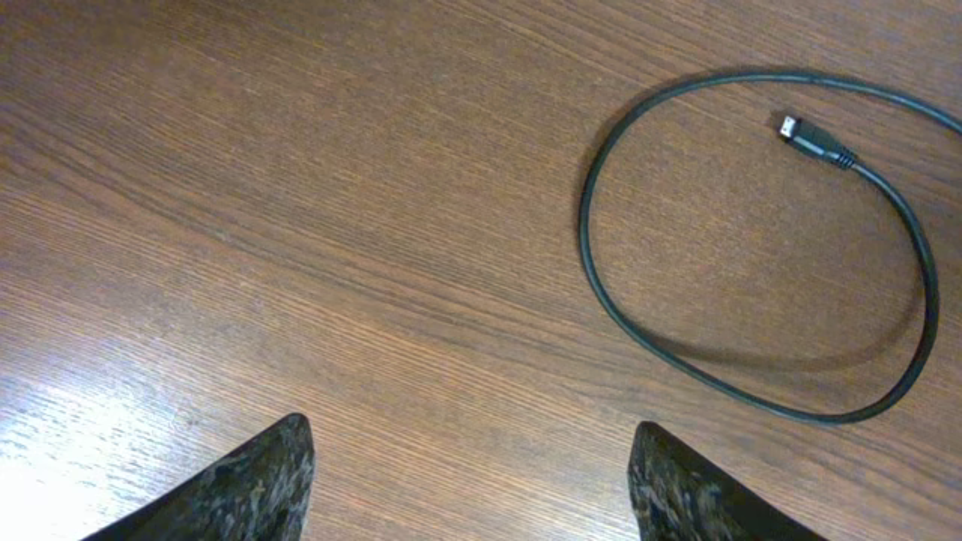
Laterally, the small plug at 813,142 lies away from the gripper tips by 7 inches to the right.
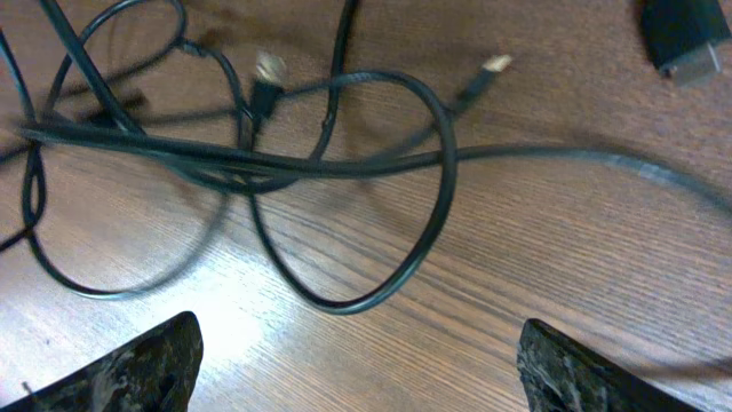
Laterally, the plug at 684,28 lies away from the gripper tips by 5 inches to the right.
